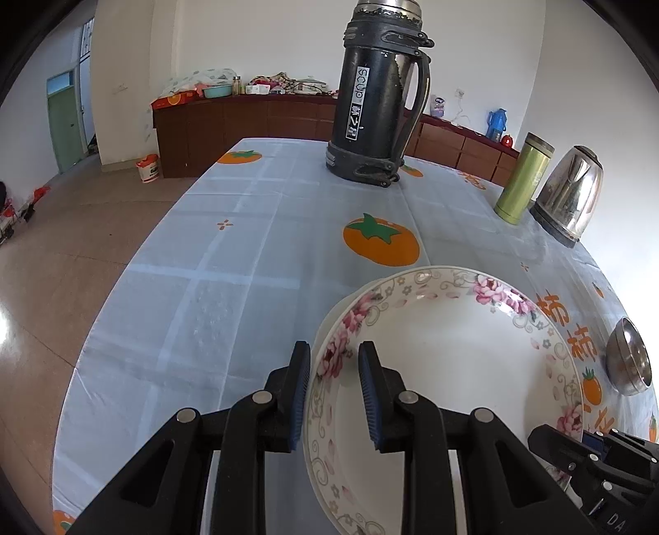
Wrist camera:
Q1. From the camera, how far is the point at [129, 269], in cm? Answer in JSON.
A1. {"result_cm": 20.6}

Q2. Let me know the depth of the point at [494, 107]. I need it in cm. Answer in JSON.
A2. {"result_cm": 165.1}

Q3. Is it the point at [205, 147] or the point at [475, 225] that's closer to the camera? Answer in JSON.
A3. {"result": "point at [475, 225]"}

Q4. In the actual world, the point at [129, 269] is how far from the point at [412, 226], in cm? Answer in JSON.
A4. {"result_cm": 34.3}

